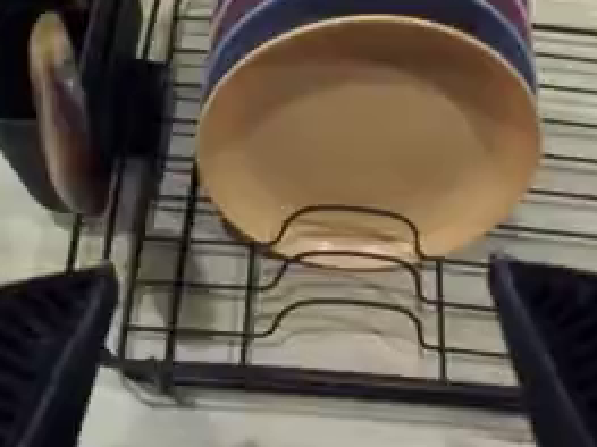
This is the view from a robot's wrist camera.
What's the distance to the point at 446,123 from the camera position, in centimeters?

43.0 cm.

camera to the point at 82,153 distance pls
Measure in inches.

11.2 in.

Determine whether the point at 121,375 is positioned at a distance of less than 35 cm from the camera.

No.

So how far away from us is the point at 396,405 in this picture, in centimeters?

46.5 cm.

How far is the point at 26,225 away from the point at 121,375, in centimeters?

11.0 cm.

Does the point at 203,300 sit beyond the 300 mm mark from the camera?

Yes.

